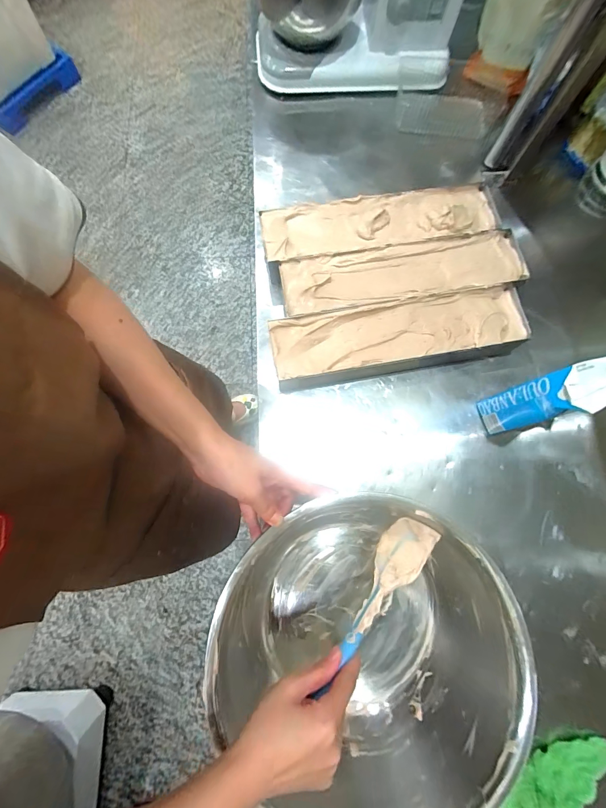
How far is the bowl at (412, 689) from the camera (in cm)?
40.6
